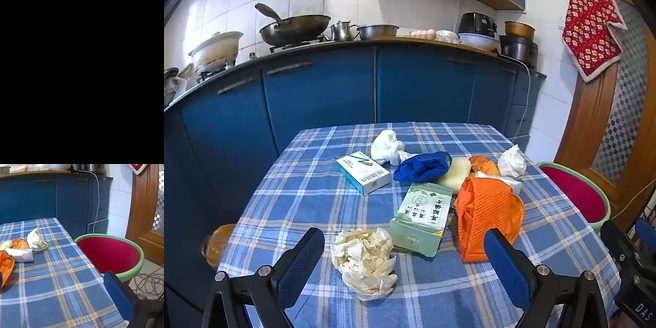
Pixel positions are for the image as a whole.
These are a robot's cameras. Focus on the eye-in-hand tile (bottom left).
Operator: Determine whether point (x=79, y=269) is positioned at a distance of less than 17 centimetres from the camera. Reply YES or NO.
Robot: NO
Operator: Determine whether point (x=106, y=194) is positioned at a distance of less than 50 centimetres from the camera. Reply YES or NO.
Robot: NO
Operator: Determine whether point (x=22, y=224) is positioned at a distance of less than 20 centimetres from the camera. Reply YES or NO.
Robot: NO
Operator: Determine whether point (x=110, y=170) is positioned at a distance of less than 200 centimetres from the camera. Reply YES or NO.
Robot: YES
